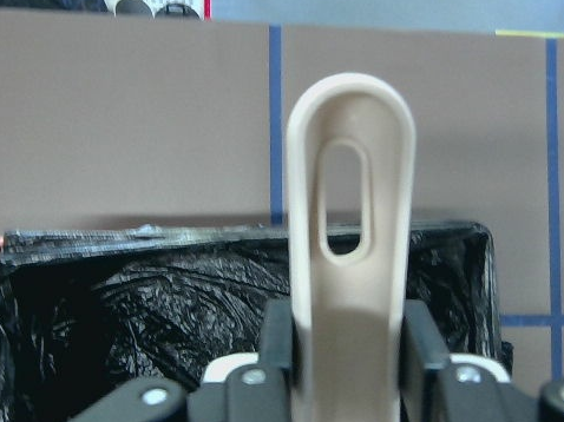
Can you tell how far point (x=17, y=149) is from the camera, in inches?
16.6 inches
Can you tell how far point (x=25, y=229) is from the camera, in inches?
16.4 inches
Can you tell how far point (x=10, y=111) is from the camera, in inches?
16.6 inches
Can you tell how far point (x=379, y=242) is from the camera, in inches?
5.8 inches
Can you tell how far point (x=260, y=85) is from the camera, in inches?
17.2 inches
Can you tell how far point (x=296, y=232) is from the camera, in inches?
5.5 inches
